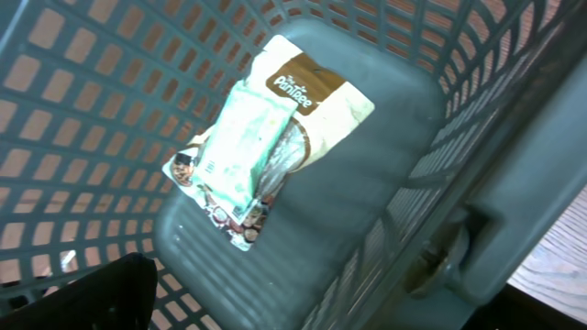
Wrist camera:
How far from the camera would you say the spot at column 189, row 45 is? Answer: 279 millimetres.
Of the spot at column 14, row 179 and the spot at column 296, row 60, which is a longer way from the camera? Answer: The spot at column 296, row 60.
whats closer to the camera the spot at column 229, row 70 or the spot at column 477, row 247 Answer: The spot at column 477, row 247.
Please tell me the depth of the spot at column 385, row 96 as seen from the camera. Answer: 319 millimetres.
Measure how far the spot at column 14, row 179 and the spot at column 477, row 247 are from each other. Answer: 314 millimetres.
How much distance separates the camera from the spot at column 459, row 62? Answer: 250 millimetres.
